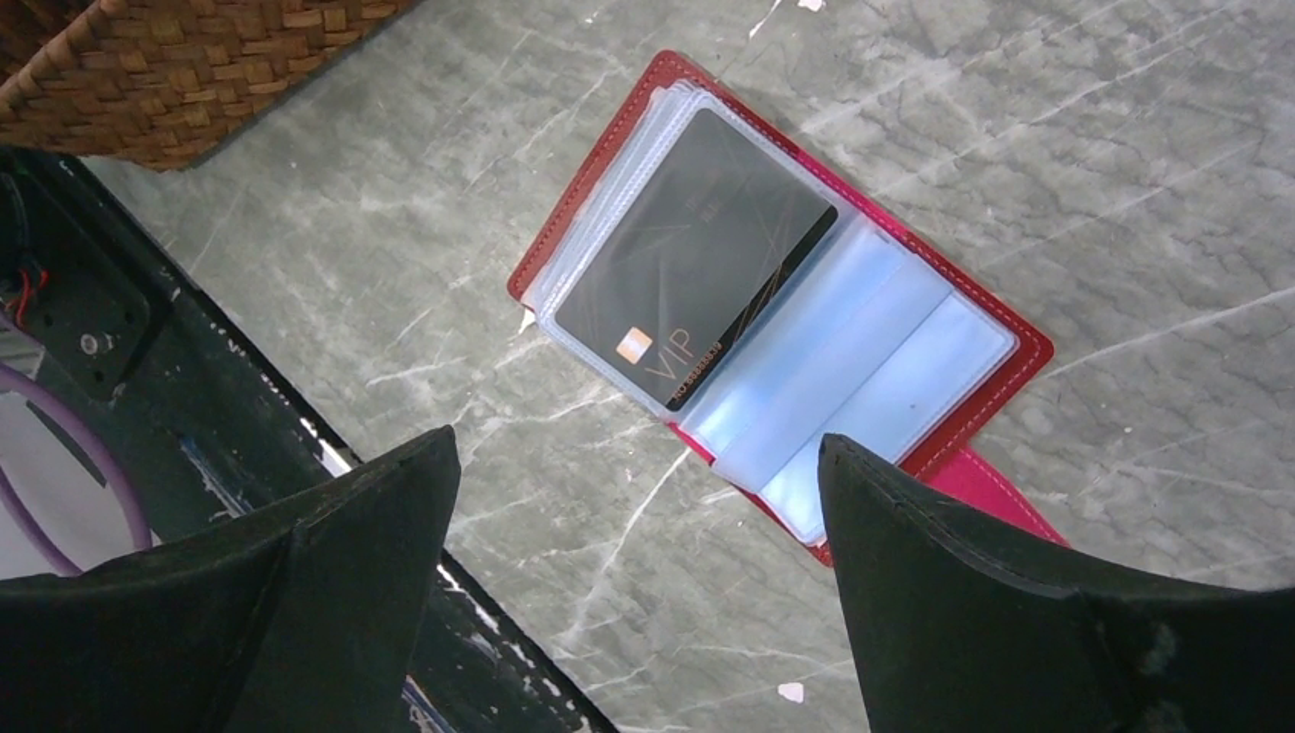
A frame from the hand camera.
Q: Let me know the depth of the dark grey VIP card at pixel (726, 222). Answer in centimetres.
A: 20.8 centimetres.
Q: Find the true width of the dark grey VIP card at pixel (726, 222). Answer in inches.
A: 2.1 inches.
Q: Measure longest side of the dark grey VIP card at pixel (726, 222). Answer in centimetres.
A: 8.4 centimetres.
